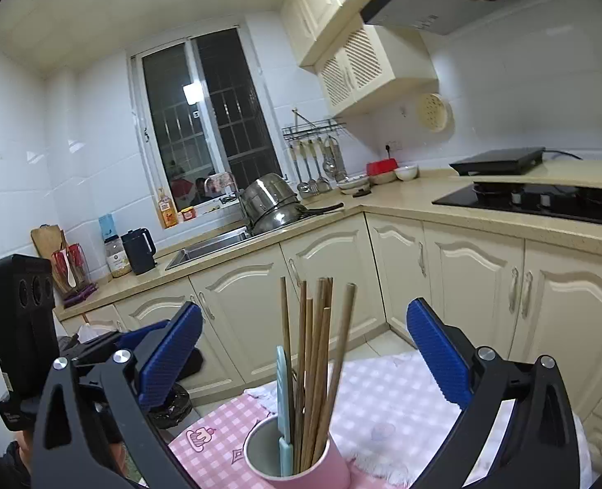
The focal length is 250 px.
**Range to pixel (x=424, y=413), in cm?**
24.2cm.

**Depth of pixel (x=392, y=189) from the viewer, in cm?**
131.0cm.

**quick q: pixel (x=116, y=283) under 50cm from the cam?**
No.

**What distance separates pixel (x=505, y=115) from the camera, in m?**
0.725m.

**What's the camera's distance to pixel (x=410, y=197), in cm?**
101.3cm.

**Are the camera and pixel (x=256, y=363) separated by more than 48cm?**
Yes.

